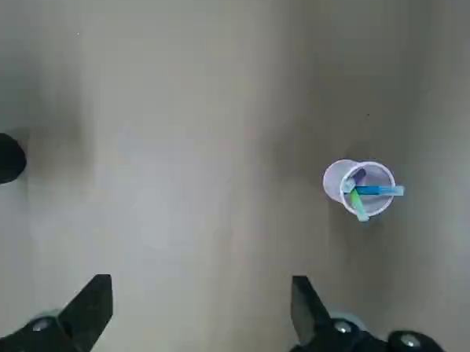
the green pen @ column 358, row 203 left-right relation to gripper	Right
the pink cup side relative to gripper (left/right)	Right
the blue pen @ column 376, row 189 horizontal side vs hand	Right
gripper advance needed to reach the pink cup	38 cm
